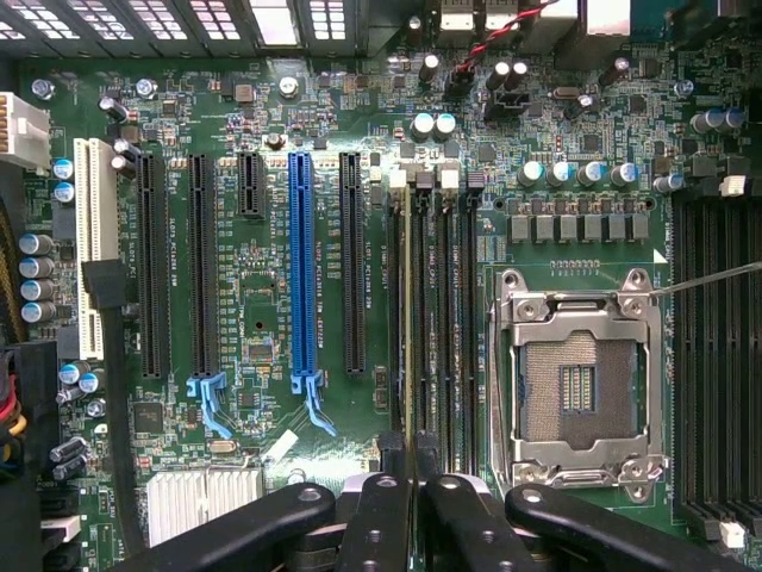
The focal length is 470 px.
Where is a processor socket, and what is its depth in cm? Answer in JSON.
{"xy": [578, 354], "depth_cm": 19.9}
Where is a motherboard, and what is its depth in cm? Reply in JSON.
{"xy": [369, 247], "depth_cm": 19.8}
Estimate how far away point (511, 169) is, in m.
0.200
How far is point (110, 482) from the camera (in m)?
0.196
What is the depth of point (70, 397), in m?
0.185
